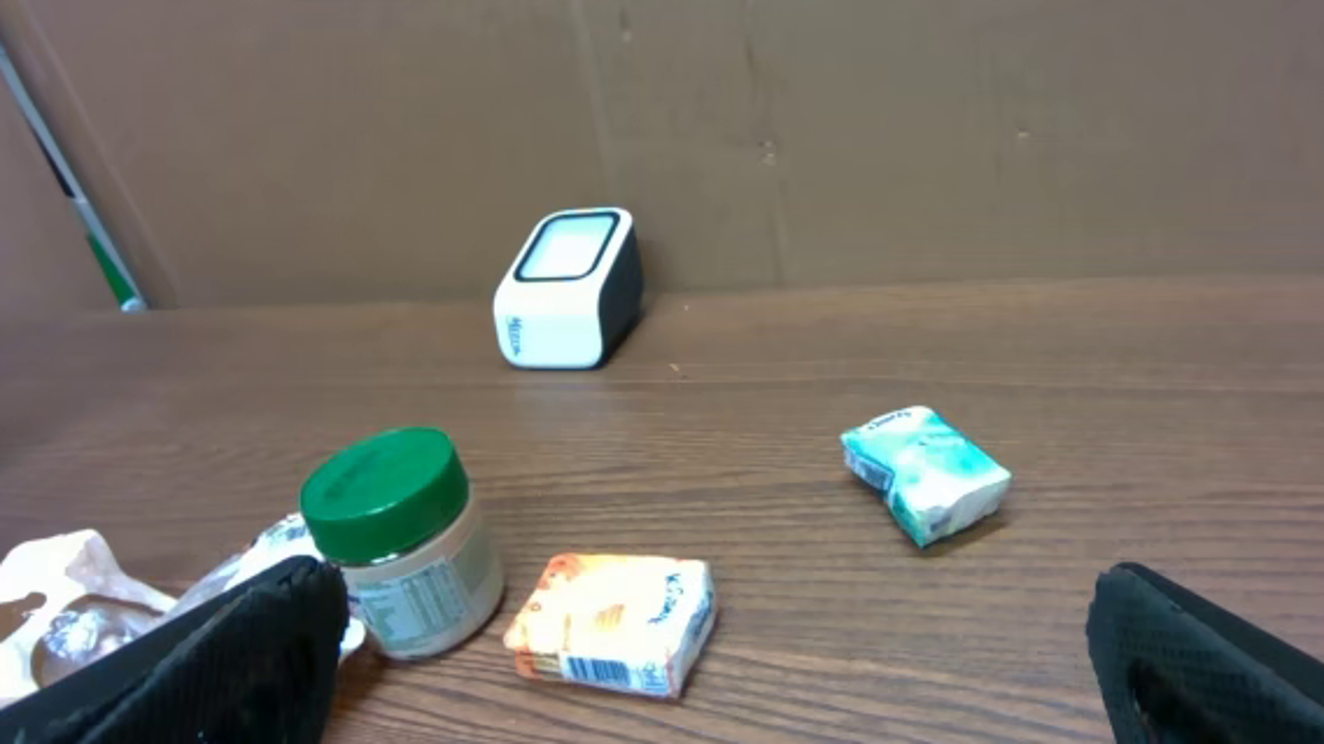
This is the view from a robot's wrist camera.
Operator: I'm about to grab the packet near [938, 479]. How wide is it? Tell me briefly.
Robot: Roughly 7.2 cm.
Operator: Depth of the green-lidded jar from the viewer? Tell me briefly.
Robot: The camera is 30.6 cm from the green-lidded jar.
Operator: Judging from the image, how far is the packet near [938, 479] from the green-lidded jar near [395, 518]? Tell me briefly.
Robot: I get 23.5 cm.
